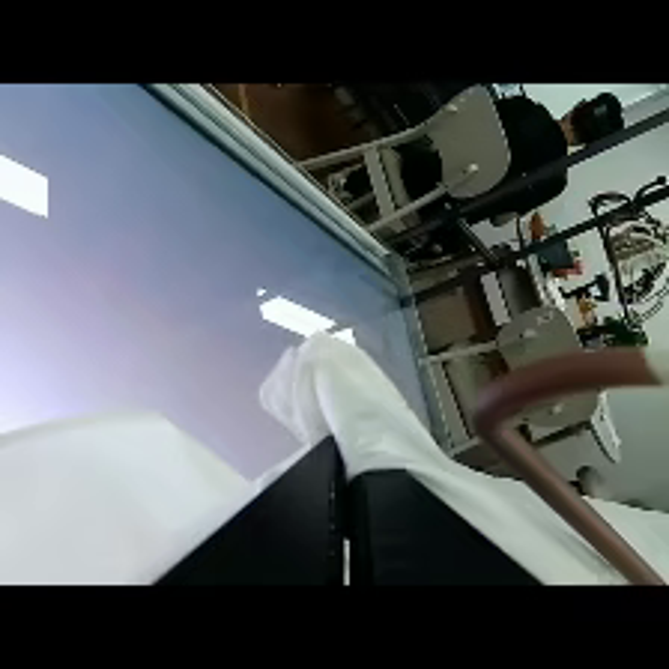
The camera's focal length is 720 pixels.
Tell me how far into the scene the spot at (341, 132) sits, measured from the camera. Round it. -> 2.79 m or so.
